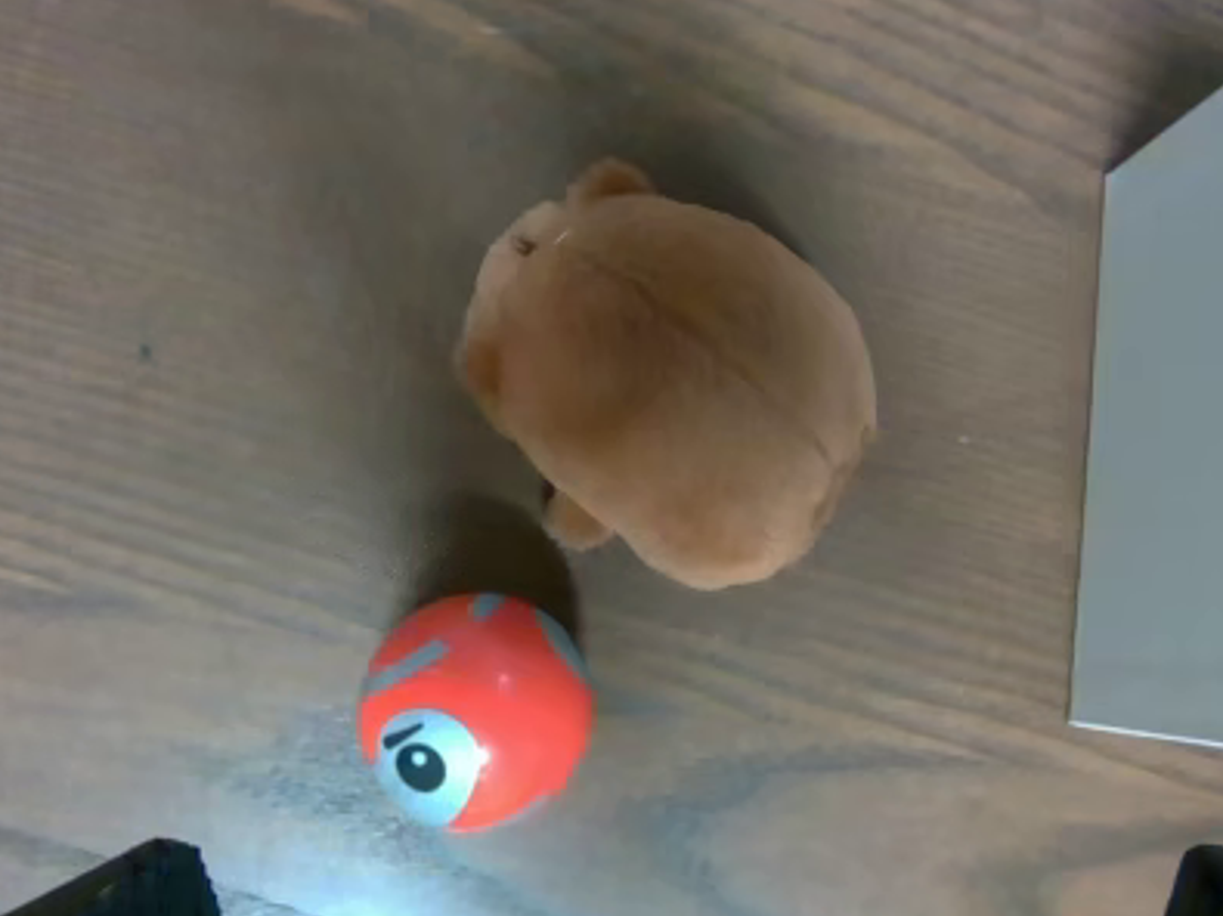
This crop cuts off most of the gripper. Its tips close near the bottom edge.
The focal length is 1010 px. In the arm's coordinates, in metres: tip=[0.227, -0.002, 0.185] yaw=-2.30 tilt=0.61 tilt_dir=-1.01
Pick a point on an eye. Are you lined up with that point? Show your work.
Eye: at (428, 756)
Where the gripper would land, going straight down: (549, 758)
Offset right in the image ≈ -0.028 m
Offset up in the image ≈ 0.000 m
Image right, in the arm's axes = (cos(yaw), sin(yaw)) = (cos(-2.30), sin(-2.30)) = (-0.666, -0.746)
Image up, in the arm's axes = (-sin(yaw), cos(yaw)) = (0.746, -0.666)
Move = offset right · image right + offset up · image up = -0.028 · (-0.666, -0.746) + 0.000 · (0.746, -0.666) = (0.019, 0.021) m
Target = tip + move = (0.227, -0.002) + (0.019, 0.021) = (0.246, 0.019) m
Distance to move = √(0.019² + 0.021²) = 0.028 m
Lined up (within 0.02 m)? 0.028 ≥ 0.02, so no
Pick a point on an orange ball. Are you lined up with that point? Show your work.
Orange ball: at (475, 685)
Where the gripper would land, going straight down: (549, 758)
Offset right in the image ≈ -0.017 m
Offset up in the image ≈ 0.017 m
Image right, in the arm's axes = (cos(yaw), sin(yaw)) = (cos(-2.30), sin(-2.30)) = (-0.666, -0.746)
Image up, in the arm's axes = (-sin(yaw), cos(yaw)) = (0.746, -0.666)
Move = offset right · image right + offset up · image up = -0.017 · (-0.666, -0.746) + 0.017 · (0.746, -0.666) = (0.024, 0.001) m
Target = tip + move = (0.227, -0.002) + (0.024, 0.001) = (0.251, -0.001) m
Distance to move = √(0.024² + 0.001²) = 0.024 m
Lined up (within 0.02 m)? 0.024 ≥ 0.02, so no
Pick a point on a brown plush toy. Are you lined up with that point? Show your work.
Brown plush toy: at (661, 351)
Where the gripper would land, going straight down: (549, 758)
Offset right in the image ≈ 0.020 m
Offset up in the image ≈ 0.092 m
Image right, in the arm's axes = (cos(yaw), sin(yaw)) = (cos(-2.30), sin(-2.30)) = (-0.666, -0.746)
Image up, in the arm's axes = (-sin(yaw), cos(yaw)) = (0.746, -0.666)
Move = offset right · image right + offset up · image up = 0.020 · (-0.666, -0.746) + 0.092 · (0.746, -0.666) = (0.055, -0.076) m
Target = tip + move = (0.227, -0.002) + (0.055, -0.076) = (0.282, -0.078) m
Distance to move = √(0.055² + (-0.076)²) = 0.094 m
Lined up (within 0.02 m)? 0.094 ≥ 0.02, so no
